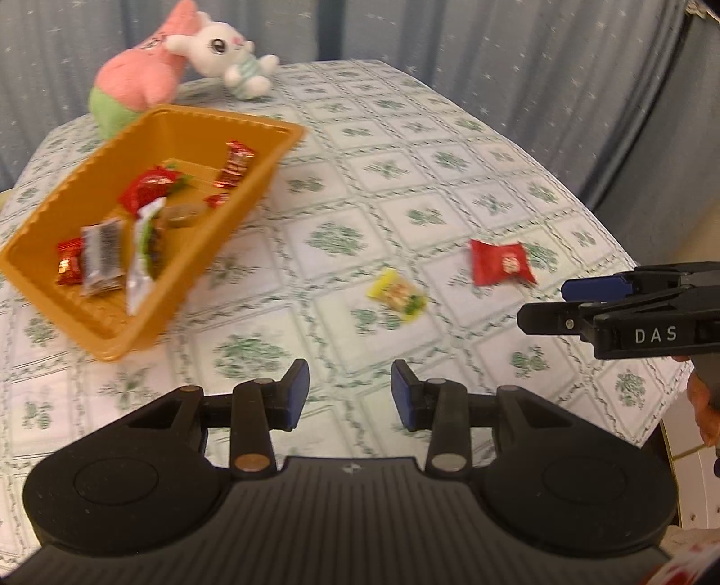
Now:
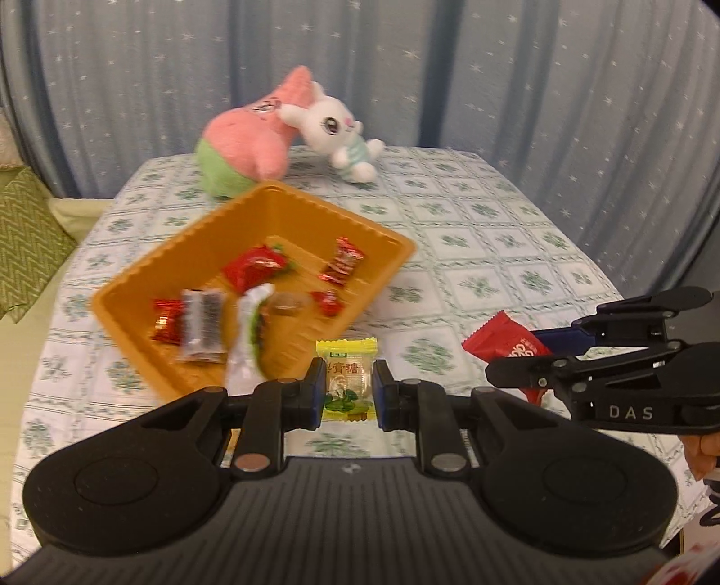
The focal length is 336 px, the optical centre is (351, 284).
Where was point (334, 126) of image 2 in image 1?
[221, 46]
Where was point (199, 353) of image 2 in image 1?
[99, 281]
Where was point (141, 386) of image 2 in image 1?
[54, 335]
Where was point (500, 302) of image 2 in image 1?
[412, 180]
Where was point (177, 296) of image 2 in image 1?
[76, 235]
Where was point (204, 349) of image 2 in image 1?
[104, 276]
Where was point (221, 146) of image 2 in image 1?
[111, 88]
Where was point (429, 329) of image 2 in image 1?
[334, 213]
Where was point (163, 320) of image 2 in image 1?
[65, 261]
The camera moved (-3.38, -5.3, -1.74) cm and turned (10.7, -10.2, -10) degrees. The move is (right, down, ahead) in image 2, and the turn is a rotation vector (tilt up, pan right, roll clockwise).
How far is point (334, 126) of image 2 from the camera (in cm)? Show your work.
Same point in image 1: (221, 46)
Lens distortion: too large to triangulate
Depth ≈ 48.4 cm
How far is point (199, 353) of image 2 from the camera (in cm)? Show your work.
Same point in image 1: (99, 281)
Lens distortion: too large to triangulate
Depth ≈ 28.0 cm
